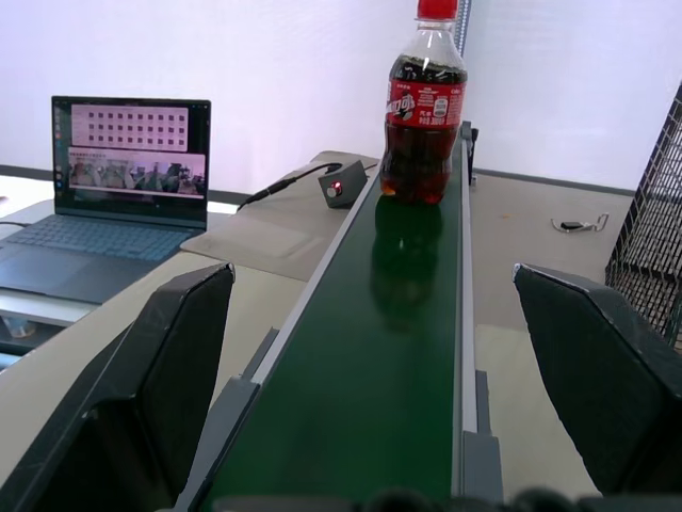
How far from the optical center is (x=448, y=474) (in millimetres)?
133

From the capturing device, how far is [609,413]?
0.225 feet

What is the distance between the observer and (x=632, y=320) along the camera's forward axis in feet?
0.23

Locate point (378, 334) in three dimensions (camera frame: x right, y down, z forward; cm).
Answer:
(1.7, 3.5, 18.9)

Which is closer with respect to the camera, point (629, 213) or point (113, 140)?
point (629, 213)

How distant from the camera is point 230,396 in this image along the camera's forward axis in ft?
0.50

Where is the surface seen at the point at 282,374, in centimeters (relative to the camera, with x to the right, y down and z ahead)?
(-2.3, 4.7, 16.6)

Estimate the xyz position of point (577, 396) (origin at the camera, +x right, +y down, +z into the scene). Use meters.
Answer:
(0.044, 0.026, 0.078)

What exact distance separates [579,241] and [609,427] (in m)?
0.48

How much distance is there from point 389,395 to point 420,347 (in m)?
0.03

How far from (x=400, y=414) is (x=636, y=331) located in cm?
9.9

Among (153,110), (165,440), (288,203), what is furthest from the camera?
(153,110)

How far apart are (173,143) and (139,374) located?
0.76m

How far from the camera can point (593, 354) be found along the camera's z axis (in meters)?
0.07

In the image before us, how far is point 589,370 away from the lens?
74 mm

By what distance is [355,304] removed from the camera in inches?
8.20

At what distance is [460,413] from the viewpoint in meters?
0.15

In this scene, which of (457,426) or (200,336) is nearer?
(200,336)

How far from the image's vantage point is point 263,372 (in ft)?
0.55

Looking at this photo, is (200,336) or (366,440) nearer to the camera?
(200,336)

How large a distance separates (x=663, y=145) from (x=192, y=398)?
1.408 ft

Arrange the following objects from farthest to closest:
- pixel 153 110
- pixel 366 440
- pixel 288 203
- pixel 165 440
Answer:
1. pixel 153 110
2. pixel 288 203
3. pixel 366 440
4. pixel 165 440

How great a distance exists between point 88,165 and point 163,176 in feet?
0.50
